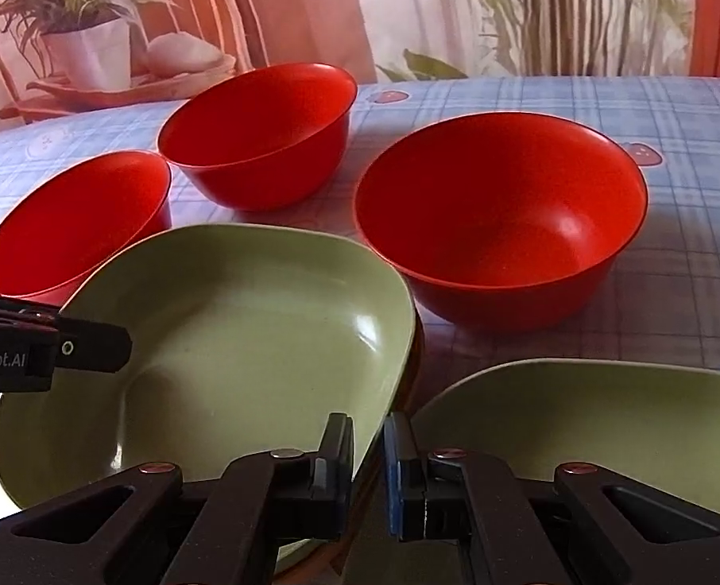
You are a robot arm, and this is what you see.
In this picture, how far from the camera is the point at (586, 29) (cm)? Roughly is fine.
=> 44
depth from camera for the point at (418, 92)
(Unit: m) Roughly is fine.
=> 0.41
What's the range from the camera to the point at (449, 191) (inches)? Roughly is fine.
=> 11
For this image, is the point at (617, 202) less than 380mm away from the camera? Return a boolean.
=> true
